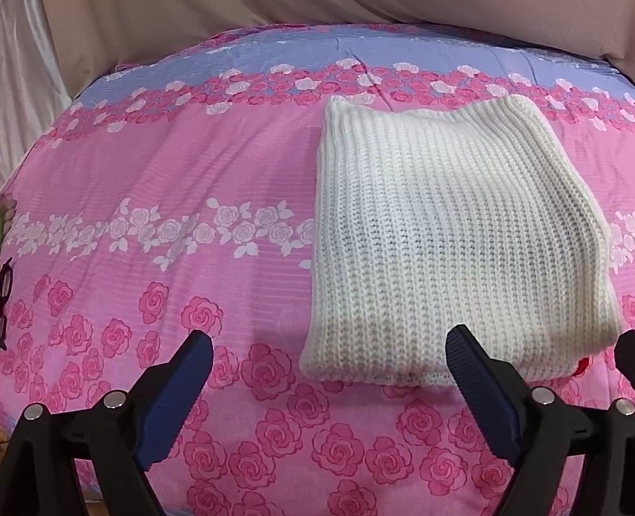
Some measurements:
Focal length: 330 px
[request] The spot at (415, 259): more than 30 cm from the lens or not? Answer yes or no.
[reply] no
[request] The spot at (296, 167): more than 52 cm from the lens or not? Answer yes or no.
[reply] no
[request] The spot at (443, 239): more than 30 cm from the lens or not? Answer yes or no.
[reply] no
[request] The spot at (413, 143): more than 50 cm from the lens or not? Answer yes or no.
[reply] no
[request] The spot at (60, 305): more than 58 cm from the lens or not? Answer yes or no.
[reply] no
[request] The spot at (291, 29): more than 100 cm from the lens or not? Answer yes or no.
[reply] no
